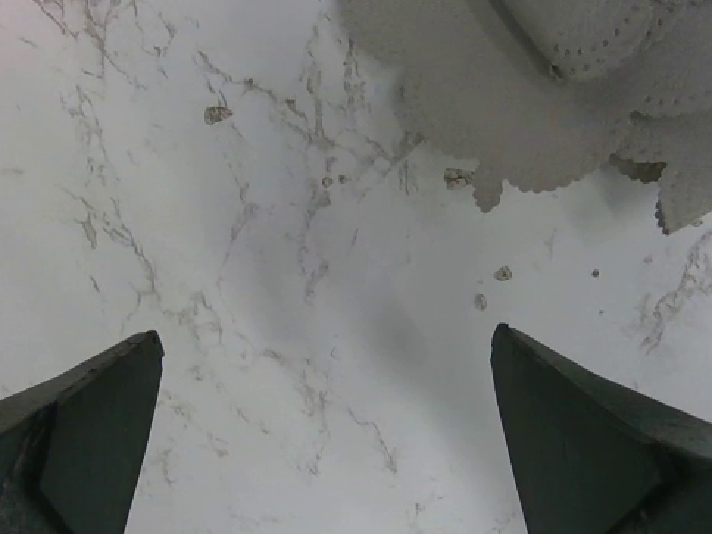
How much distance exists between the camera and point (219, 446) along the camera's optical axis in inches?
9.05

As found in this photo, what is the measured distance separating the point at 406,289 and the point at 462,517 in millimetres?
88

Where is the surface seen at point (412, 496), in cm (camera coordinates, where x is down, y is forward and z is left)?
(8.5, 21.4, -2.1)

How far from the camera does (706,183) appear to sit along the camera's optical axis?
0.491 feet

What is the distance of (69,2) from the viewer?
201mm

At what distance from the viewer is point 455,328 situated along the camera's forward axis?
195mm

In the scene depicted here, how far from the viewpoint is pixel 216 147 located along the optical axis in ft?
0.657

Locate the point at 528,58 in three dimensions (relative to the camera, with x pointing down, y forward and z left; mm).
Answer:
(-58, 162, -48)

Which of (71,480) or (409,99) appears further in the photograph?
(409,99)

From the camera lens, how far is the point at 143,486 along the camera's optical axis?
245 mm

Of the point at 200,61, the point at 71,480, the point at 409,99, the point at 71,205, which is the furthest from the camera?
the point at 71,205

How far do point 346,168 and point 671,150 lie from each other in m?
0.093

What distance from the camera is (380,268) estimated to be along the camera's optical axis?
19.6 cm

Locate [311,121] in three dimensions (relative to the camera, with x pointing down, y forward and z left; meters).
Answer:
(-0.048, 0.190, 0.015)

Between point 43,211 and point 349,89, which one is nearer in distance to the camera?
point 349,89

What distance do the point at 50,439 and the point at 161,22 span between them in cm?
15.5

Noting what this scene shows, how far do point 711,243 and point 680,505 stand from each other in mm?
123

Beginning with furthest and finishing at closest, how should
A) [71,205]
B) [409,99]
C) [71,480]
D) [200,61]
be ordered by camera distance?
[71,205] > [200,61] > [409,99] > [71,480]

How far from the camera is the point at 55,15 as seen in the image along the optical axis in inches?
8.00

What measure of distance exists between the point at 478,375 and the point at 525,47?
10.4cm

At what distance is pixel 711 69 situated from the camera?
14.6cm

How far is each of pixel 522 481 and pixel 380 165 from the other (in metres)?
0.104
